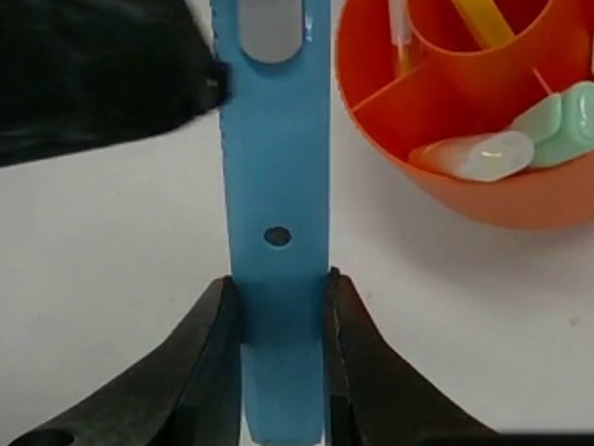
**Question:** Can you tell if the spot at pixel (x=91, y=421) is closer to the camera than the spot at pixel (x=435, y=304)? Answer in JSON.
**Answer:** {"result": true}

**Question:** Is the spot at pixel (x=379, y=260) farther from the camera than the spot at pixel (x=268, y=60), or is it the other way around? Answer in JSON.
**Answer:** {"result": "spot at pixel (x=379, y=260)"}

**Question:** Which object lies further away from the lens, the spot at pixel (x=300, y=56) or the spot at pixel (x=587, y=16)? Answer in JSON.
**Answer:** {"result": "spot at pixel (x=587, y=16)"}

